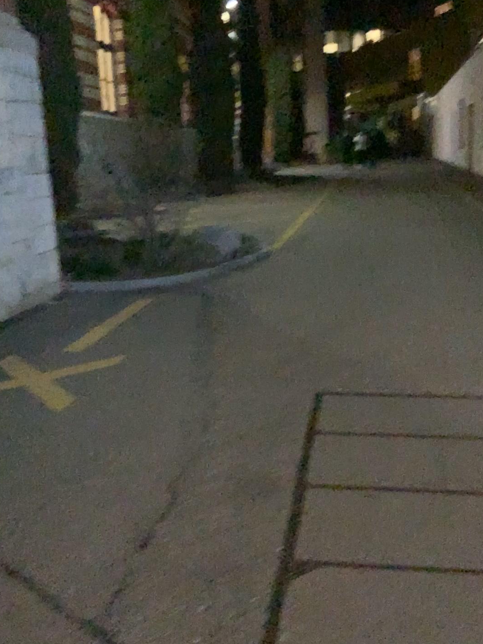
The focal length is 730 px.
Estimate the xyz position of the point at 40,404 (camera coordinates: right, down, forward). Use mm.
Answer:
(-1096, 452, 4052)

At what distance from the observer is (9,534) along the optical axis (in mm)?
2723

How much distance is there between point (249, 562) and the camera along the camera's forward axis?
2.49m

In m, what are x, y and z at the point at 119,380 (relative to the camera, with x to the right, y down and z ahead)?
(-0.72, 0.35, 4.37)

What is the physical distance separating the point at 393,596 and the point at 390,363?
7.34ft

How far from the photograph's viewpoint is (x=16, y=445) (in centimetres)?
352

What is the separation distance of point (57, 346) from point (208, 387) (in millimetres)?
1374

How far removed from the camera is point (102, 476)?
3.16 m

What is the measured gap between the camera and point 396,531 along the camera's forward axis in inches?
104

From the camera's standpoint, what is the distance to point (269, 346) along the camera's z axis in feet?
15.9

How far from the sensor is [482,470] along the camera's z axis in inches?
119

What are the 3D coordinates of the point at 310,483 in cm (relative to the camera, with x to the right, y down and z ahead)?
(29, 67, 302)

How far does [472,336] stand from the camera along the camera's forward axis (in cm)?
480

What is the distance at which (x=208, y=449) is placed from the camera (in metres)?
3.40

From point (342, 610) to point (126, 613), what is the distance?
65 cm

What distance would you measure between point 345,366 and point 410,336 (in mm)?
723
